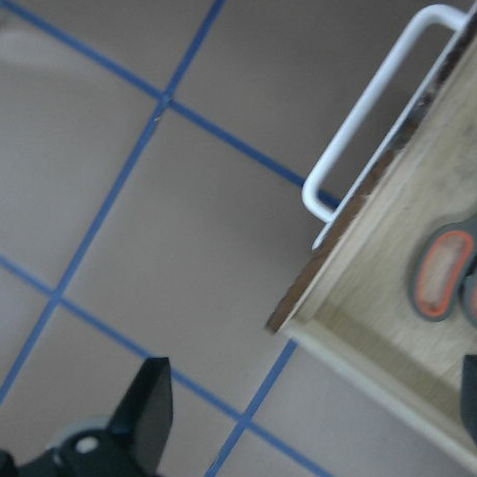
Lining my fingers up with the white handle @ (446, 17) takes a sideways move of 10 centimetres right.
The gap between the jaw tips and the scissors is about 23 centimetres.
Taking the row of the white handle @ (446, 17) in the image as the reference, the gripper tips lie below it.
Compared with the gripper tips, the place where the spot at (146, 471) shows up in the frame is lower.
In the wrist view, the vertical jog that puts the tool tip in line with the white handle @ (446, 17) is 18 centimetres up.
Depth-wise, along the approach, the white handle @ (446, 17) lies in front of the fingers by 17 centimetres.
